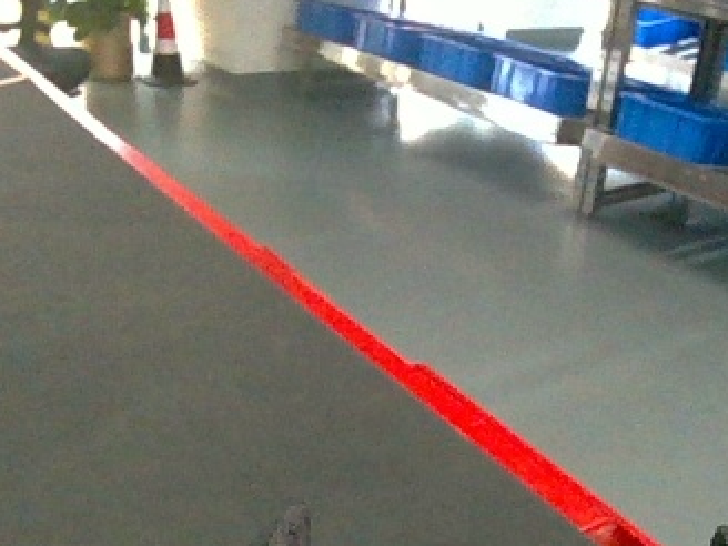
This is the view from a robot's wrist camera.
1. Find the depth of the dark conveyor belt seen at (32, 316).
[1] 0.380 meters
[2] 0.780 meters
[2] 0.780 meters
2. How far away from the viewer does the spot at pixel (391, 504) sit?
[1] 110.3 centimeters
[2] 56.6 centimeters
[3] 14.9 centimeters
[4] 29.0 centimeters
[2] 56.6 centimeters
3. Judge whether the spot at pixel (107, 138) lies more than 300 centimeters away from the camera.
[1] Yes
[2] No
[2] No
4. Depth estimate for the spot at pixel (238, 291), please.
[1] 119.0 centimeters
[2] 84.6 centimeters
[2] 84.6 centimeters
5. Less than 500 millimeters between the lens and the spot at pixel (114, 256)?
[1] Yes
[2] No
[2] No
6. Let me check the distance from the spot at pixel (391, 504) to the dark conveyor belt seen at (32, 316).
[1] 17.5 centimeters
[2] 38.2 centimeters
[2] 38.2 centimeters
